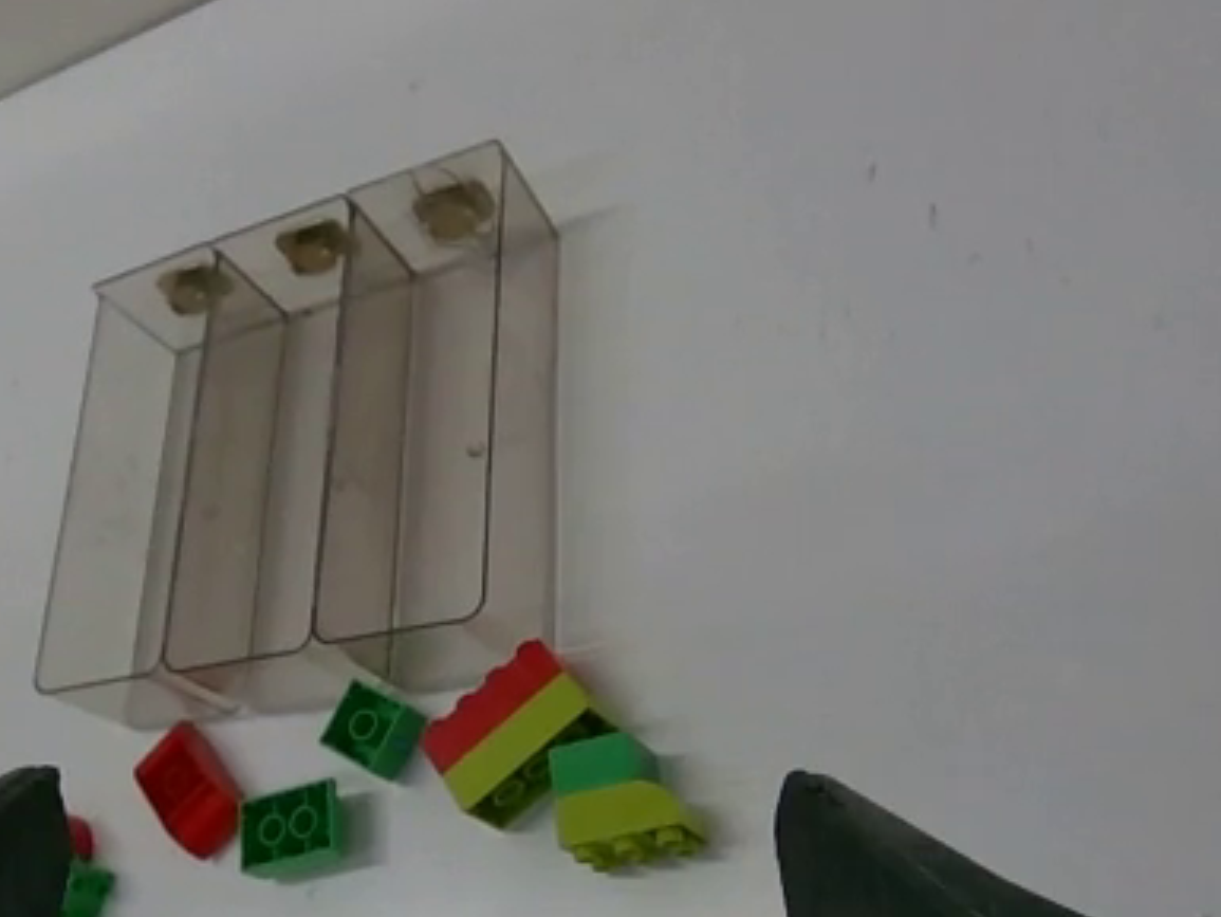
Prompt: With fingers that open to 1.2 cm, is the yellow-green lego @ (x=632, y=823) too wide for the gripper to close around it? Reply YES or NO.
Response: YES.

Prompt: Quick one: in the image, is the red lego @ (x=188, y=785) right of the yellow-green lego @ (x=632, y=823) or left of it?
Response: Left.

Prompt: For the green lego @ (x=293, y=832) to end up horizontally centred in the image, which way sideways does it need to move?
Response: Right.

